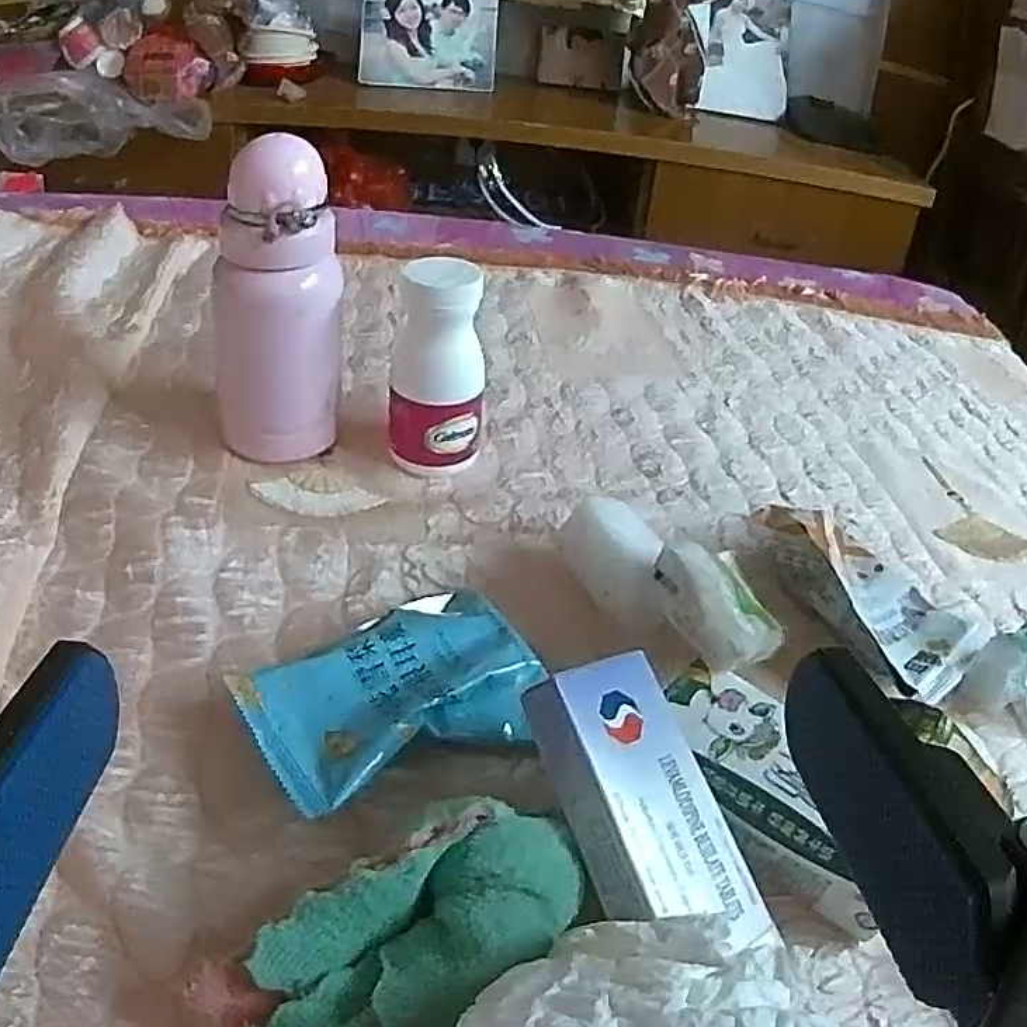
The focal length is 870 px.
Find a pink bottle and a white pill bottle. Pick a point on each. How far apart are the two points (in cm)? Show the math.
Pink bottle: at (278, 306), depth ≈ 39.9 cm
White pill bottle: at (437, 370), depth ≈ 41.9 cm
Difference across the image ≈ 8.0 cm
Depth difference = 41.9 - 39.9 = 2.0 cm
Straight-line distance = sqrt(difference across the image^2 + depth difference^2) = sqrt(8.0^2 + 2.0^2) = 8.2 cm
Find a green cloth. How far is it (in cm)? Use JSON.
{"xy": [423, 932], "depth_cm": 21.3}
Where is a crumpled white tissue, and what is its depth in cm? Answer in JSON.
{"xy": [648, 1023], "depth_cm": 17.0}
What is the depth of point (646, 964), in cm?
18.6
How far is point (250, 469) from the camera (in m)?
0.439
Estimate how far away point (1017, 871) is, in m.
0.060
